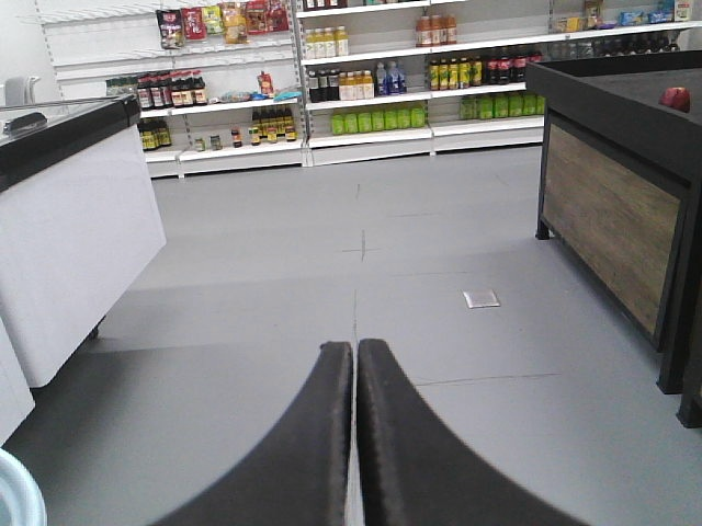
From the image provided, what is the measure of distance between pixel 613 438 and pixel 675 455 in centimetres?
13.3

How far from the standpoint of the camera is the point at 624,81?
71.37 inches

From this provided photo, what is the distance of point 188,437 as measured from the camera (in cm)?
150.3

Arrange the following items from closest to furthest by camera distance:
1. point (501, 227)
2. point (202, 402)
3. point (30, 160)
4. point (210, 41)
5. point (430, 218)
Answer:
1. point (30, 160)
2. point (202, 402)
3. point (501, 227)
4. point (430, 218)
5. point (210, 41)

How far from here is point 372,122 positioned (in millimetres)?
4072

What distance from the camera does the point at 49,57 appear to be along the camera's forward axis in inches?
162.06

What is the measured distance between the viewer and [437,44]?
3.865m

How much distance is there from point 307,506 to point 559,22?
172.21 inches

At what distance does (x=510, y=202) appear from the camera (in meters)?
2.944

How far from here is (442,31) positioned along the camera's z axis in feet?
12.664

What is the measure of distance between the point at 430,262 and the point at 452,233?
32.7 cm

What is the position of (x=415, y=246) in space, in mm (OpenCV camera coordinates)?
(314, 0, 2540)

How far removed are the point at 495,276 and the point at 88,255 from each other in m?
1.480

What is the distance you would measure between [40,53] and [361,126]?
7.862ft

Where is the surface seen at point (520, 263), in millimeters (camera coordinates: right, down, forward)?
(717, 73, 2265)

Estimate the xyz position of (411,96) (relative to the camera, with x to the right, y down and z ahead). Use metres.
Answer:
(0.456, -1.068, 3.884)

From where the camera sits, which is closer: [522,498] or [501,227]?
[522,498]

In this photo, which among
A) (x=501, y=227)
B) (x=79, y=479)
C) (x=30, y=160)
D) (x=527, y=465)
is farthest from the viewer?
(x=501, y=227)

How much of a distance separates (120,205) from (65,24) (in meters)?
3.164

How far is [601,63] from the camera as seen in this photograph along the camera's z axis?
2192 mm

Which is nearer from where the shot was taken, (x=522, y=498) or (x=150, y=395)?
(x=522, y=498)

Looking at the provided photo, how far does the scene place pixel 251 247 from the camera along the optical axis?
2.707 metres
